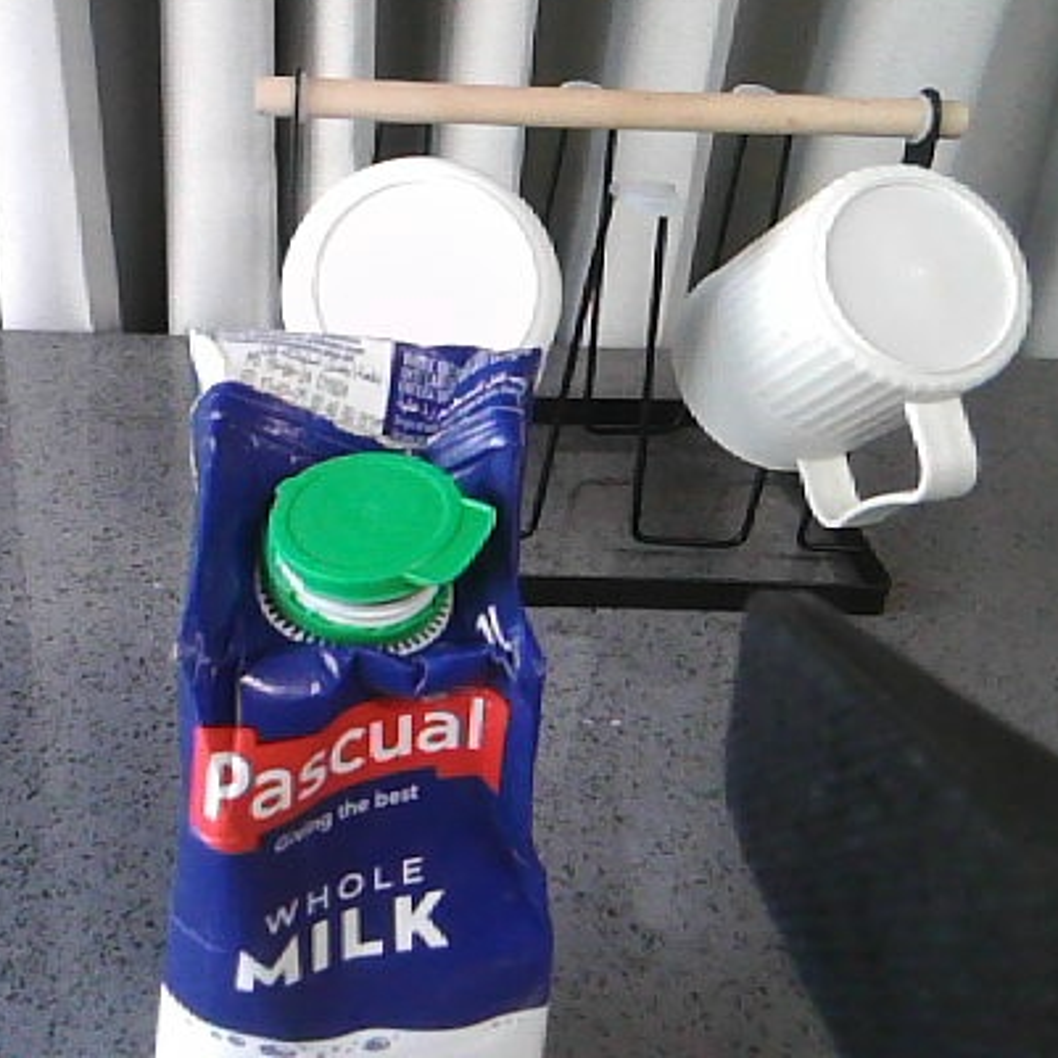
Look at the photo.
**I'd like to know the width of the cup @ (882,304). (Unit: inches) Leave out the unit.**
4.4

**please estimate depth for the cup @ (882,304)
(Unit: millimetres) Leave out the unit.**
390

